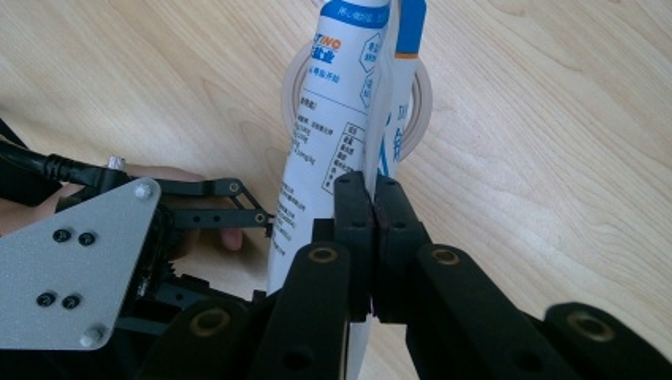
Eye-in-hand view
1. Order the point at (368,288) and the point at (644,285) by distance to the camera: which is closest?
It looks like the point at (368,288) is nearer.
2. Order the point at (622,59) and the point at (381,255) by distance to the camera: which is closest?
It looks like the point at (381,255) is nearer.
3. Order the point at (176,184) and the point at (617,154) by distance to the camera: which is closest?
It looks like the point at (176,184) is nearer.
